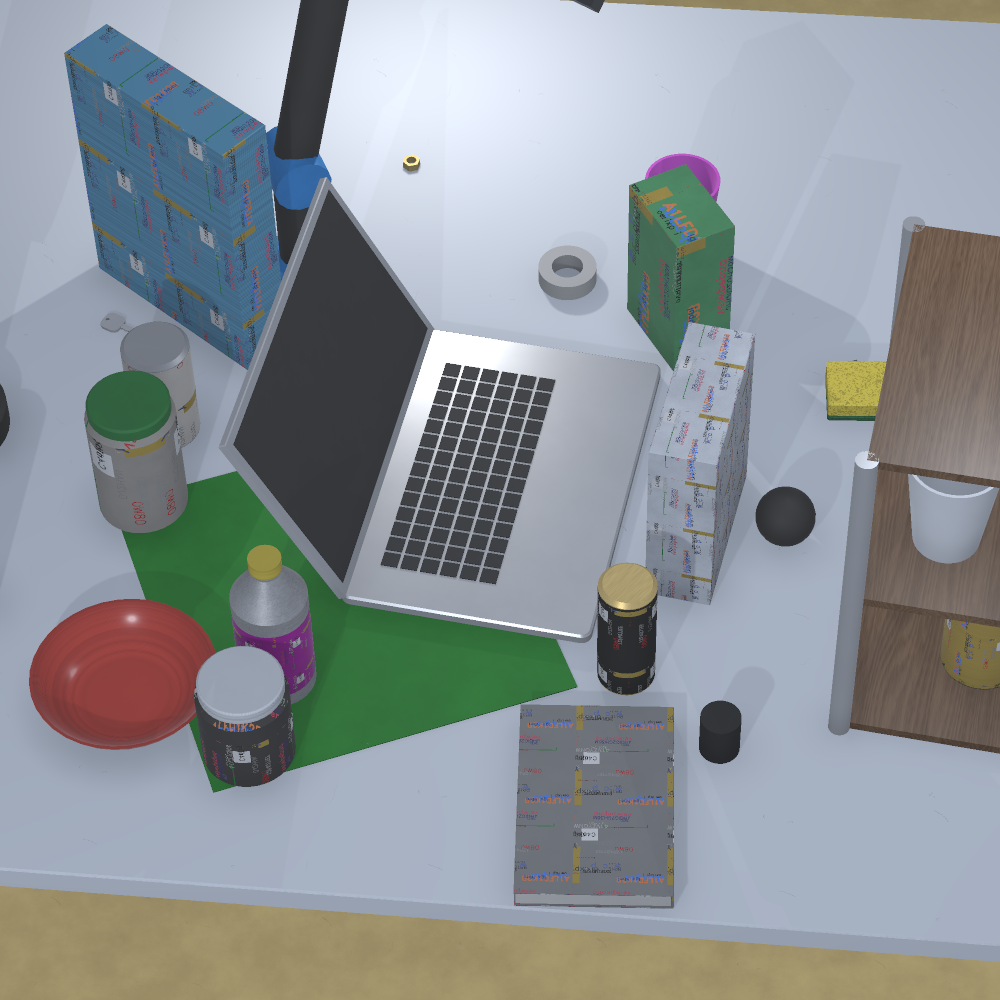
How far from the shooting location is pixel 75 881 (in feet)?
9.13

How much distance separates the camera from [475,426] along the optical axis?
3.09 m

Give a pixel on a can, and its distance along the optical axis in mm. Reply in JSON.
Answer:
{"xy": [626, 628], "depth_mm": 2810}

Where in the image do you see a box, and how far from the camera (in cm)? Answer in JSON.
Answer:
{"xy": [699, 461], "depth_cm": 280.5}

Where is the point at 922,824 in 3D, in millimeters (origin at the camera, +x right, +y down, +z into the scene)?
(372, 285, 2792)

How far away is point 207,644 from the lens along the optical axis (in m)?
2.89

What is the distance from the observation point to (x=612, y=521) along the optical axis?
3.01 m

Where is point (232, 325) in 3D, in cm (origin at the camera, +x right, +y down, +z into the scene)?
(-26.3, -17.2, 312.3)

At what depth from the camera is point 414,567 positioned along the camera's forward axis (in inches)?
117.05

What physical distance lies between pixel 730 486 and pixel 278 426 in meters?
0.42

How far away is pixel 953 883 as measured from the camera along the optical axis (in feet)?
9.03

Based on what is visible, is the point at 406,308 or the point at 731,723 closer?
the point at 731,723

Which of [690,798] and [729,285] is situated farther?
[729,285]

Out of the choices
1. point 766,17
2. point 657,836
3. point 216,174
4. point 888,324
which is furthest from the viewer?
point 766,17

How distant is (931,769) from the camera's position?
111.43 inches

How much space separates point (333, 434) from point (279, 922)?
0.98 m

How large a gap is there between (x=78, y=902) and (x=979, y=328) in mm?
1570

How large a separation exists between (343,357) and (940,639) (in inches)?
24.46

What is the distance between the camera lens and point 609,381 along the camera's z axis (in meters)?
3.12
